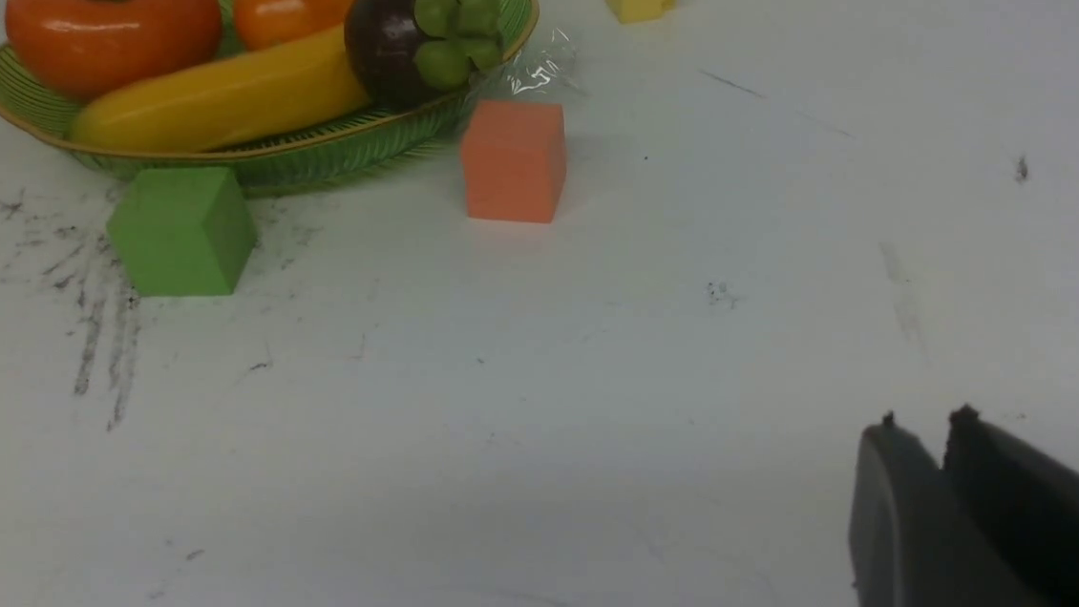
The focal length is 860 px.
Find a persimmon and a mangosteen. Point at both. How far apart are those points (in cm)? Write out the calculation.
Persimmon: at (111, 13), depth ~ 37.8 cm
Mangosteen: at (421, 28), depth ~ 35.5 cm
Offset across the image ~ 14.0 cm
Depth offset = 37.8 - 35.5 = 2.3 cm
Total distance = sqrt(offset across the image**2 + depth offset**2) = sqrt(14.0**2 + 2.3**2) = 14.2 cm
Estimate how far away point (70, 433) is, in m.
0.288
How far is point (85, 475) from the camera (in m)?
0.275
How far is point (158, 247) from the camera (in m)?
0.315
